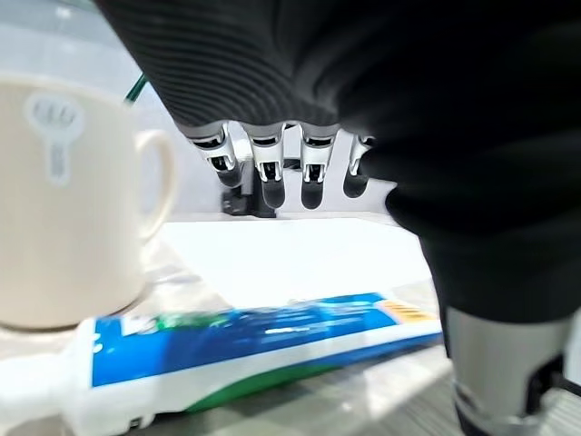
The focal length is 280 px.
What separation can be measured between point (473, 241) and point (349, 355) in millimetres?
133

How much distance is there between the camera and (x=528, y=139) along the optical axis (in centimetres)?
4.4

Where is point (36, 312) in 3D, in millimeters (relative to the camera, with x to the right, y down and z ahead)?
(-160, 47, 173)

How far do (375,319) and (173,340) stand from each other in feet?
0.415

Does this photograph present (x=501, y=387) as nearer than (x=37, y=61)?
Yes

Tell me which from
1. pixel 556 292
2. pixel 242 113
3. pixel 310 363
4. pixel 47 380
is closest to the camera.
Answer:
pixel 556 292

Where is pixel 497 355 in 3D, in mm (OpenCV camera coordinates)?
(51, 30, 71)

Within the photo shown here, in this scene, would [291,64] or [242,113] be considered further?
[242,113]

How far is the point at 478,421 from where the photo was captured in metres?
0.081

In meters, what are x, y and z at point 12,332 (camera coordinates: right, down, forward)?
(-0.175, 0.060, 0.172)

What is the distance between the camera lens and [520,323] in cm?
6.5

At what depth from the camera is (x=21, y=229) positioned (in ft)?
0.522

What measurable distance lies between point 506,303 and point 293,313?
0.399 ft

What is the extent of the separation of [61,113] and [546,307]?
0.223m

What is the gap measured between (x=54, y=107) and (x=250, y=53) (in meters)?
0.152

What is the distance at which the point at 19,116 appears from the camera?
14.4cm

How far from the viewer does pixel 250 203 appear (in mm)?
588

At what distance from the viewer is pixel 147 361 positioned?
121 mm

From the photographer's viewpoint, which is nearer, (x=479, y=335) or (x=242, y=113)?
(x=479, y=335)

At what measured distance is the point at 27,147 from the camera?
0.495ft

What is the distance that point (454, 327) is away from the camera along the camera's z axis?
7.6cm

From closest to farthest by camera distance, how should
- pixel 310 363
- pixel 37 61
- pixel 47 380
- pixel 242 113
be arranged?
1. pixel 242 113
2. pixel 47 380
3. pixel 310 363
4. pixel 37 61

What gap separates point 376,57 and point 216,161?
10.6 centimetres
